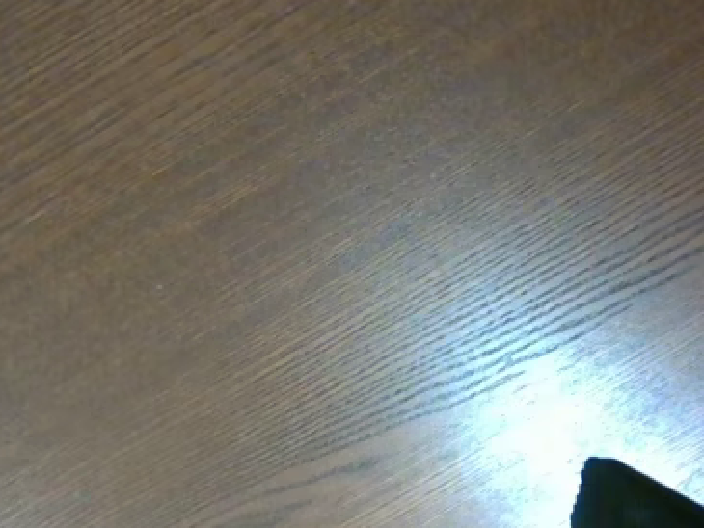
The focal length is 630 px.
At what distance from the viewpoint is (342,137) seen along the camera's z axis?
246mm

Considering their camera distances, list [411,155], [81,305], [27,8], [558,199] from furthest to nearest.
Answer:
[558,199] > [411,155] > [81,305] > [27,8]

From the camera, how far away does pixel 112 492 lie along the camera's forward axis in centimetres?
25.7

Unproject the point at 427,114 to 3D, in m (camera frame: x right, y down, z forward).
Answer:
(0.029, -0.059, 0.253)

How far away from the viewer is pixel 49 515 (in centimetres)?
25.2

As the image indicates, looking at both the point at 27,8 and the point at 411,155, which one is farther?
the point at 411,155

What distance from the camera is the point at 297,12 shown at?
9.08 inches

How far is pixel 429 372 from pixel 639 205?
116mm

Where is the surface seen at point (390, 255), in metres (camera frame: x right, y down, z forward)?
(0.015, -0.004, 0.263)

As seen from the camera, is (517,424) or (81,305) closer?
(81,305)

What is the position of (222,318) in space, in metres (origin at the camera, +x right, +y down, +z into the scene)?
(-0.053, 0.022, 0.251)

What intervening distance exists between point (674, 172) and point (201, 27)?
20.9cm

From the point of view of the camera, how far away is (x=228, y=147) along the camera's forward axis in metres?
0.235

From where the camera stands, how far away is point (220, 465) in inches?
10.50

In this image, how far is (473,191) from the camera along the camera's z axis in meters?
0.266

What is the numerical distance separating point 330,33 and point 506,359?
160mm

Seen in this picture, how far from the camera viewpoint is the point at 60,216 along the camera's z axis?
22.5 centimetres

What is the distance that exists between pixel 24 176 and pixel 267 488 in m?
0.167

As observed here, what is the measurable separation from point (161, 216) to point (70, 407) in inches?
3.46

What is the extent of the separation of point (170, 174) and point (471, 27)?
0.130 metres

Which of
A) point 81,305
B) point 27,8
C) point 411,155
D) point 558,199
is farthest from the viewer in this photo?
point 558,199

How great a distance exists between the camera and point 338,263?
0.258 meters

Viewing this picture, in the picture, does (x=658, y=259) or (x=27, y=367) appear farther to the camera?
(x=658, y=259)
